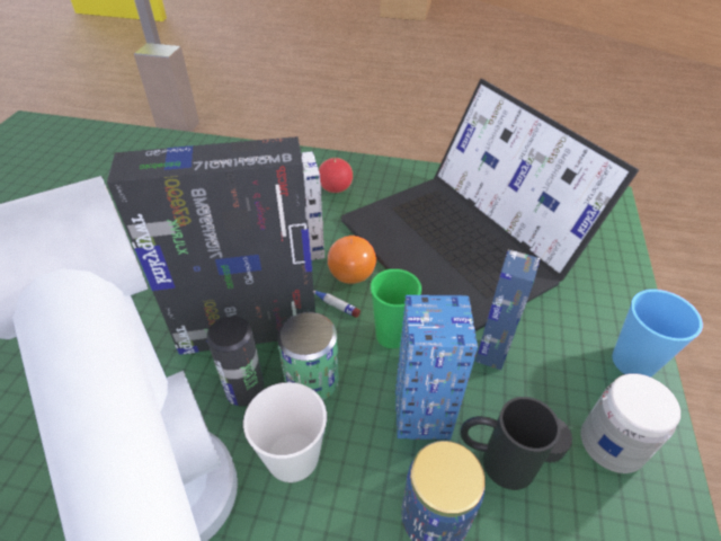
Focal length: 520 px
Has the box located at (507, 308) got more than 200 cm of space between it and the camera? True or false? False.
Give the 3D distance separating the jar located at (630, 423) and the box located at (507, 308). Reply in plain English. They're about 18.4 cm apart.
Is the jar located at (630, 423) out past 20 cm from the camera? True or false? True.
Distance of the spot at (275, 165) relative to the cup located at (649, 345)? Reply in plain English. Estimated: 52.4 cm.
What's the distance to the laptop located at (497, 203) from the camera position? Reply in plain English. It's 92.8 cm away.
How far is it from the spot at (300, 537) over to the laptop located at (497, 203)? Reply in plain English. roughly 62.9 cm
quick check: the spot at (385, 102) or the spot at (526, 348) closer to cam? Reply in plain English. It looks like the spot at (526, 348) is nearer.
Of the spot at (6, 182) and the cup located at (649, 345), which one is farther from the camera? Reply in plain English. It's the spot at (6, 182).
